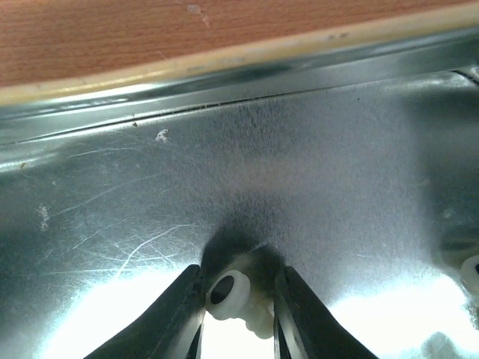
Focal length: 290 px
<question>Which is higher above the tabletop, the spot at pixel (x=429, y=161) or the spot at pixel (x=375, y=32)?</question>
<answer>The spot at pixel (x=375, y=32) is higher.</answer>
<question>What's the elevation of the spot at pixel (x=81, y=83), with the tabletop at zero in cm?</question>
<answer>Its height is 5.4 centimeters.</answer>
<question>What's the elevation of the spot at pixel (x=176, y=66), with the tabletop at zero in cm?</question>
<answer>Its height is 5.4 centimeters.</answer>
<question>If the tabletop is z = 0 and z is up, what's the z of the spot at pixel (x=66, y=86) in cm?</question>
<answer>Its height is 5.4 centimeters.</answer>
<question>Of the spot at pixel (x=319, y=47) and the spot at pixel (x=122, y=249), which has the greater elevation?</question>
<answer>It's the spot at pixel (x=319, y=47).</answer>
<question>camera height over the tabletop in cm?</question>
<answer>The camera is at 9.4 centimeters.</answer>
